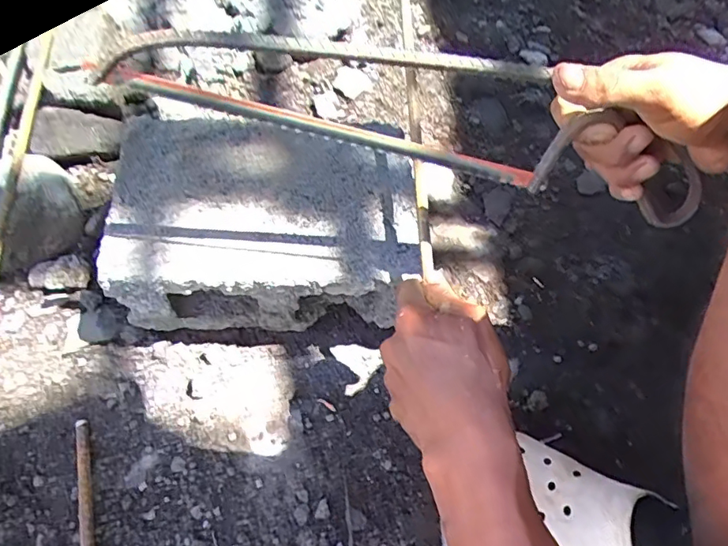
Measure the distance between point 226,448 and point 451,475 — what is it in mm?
264

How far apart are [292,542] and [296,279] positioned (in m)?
0.22

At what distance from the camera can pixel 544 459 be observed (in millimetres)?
475

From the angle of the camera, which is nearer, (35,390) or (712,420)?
(712,420)

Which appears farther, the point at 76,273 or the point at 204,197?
the point at 76,273

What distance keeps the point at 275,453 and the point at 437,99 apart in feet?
1.63

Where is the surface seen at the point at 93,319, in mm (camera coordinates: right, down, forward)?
(-272, 46, 542)

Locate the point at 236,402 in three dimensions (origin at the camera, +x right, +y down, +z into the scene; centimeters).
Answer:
(-12.0, 12.1, 50.7)

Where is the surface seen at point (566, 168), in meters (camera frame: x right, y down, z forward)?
(0.278, -0.144, 0.740)

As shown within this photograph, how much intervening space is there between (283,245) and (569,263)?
37.3 centimetres

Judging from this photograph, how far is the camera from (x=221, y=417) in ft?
1.65

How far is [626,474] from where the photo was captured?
52.9 cm

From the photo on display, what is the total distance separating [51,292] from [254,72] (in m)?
0.37

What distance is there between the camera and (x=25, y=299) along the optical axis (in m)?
0.55

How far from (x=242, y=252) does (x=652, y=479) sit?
17.76 inches

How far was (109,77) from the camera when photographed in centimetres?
34.0

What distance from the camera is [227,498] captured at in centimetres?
47.2

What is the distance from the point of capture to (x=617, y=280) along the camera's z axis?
0.66 m

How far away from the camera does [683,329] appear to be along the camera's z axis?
2.041 feet

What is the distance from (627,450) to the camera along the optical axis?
0.54 meters

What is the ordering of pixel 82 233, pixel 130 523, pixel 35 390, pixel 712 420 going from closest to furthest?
pixel 712 420 → pixel 130 523 → pixel 35 390 → pixel 82 233

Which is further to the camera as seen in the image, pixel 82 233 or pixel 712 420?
pixel 82 233

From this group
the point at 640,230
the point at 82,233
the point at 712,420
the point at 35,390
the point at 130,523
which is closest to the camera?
the point at 712,420
